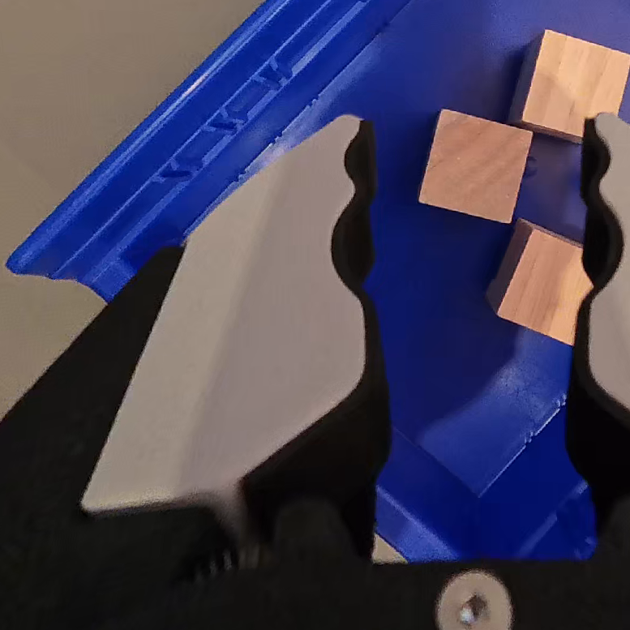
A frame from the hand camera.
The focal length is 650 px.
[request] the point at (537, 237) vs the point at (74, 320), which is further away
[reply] the point at (74, 320)
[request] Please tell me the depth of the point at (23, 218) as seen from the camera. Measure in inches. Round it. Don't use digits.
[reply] thirteen inches
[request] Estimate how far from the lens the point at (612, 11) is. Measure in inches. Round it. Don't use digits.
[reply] ten inches
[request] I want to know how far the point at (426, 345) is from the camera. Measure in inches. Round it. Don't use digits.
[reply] twelve inches
